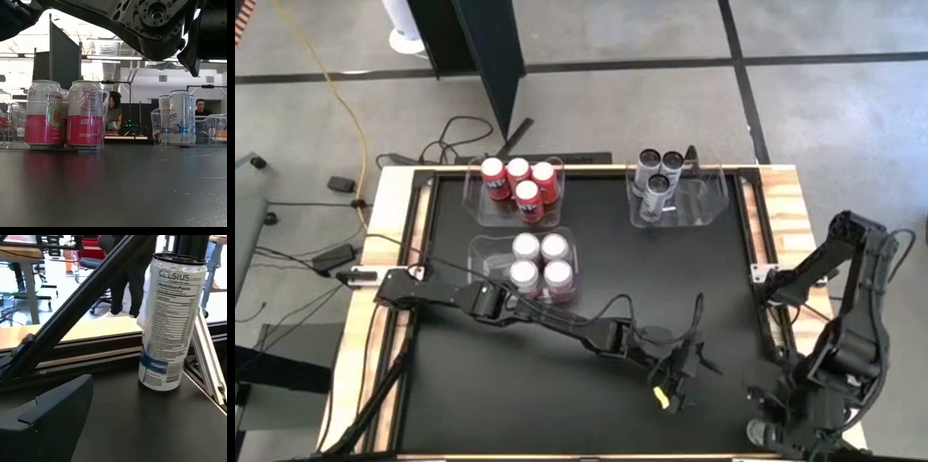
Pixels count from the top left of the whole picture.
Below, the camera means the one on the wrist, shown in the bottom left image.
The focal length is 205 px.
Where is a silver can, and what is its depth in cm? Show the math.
Position in the image: (167, 324)
Edges: (145, 319), (194, 326)
Span in pixels = sqrt((194 - 145)^2 + (326 - 319)^2) = 49 px
Actual span ≈ 5.7 cm
Depth = focal length * actual span / span in pixels = 205 * 5.7 / 49 = 23.8 cm
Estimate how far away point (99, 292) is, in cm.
22.5
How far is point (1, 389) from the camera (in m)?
0.230
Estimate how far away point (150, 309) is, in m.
0.226
